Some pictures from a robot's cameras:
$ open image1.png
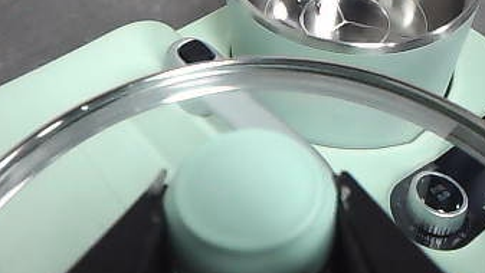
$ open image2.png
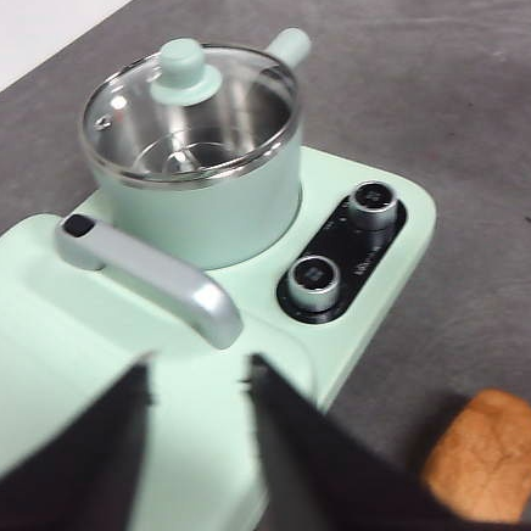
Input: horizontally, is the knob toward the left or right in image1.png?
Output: Right
